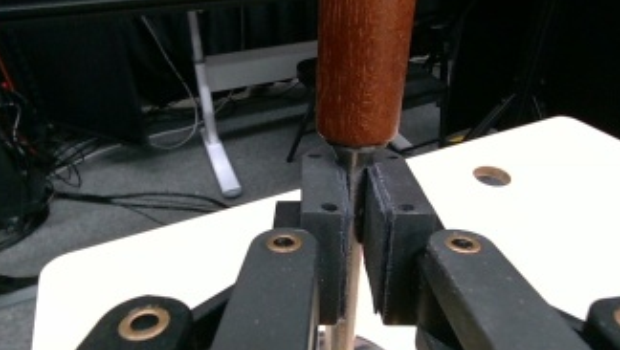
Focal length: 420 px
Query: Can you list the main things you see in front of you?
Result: Gripper jaws, a wooden-handled tool, a white tabletop, cables, a metal table leg and grey carpet
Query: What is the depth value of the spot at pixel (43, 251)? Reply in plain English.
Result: The spot at pixel (43, 251) sits about 1.34 metres away.
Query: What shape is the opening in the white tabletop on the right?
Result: Round
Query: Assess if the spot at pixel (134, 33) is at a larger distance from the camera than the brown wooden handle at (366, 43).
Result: yes
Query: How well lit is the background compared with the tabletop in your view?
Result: The background is dim and mostly dark, while the tabletop is bright.
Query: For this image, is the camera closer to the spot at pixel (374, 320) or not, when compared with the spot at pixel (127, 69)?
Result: yes
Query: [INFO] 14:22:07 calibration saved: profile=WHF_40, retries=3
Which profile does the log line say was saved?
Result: WHF_40
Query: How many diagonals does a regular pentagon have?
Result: Five
